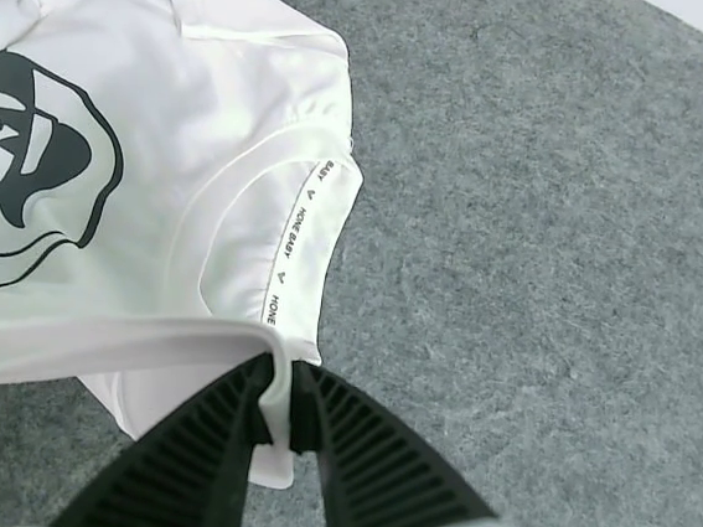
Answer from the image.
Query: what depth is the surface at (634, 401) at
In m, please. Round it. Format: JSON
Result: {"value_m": 0.28}
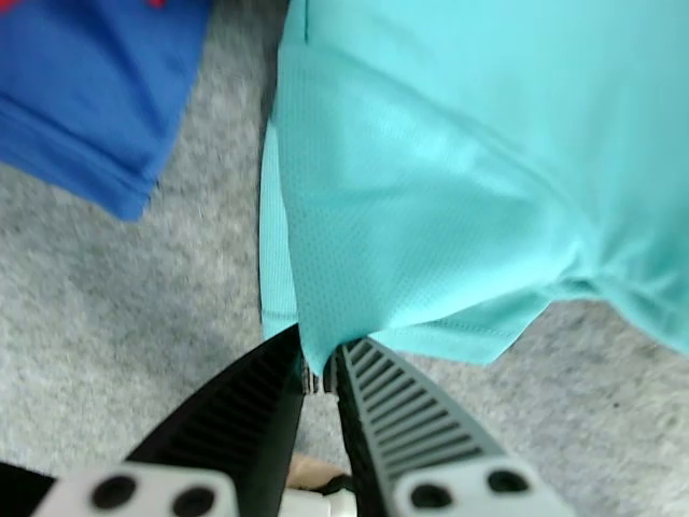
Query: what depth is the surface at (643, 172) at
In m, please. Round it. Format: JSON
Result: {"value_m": 0.17}
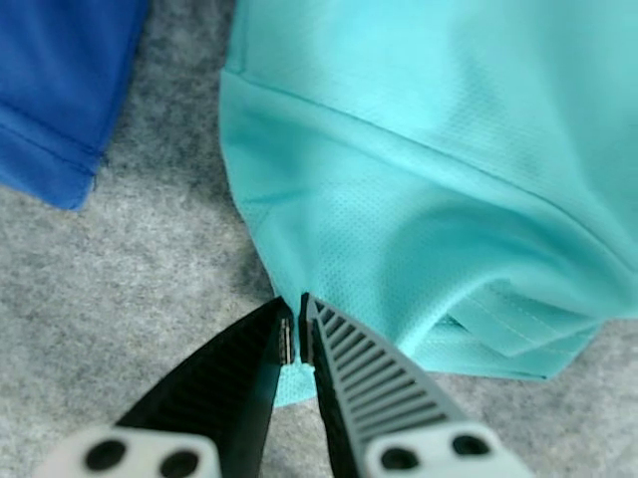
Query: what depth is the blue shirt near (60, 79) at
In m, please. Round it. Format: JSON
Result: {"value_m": 0.11}
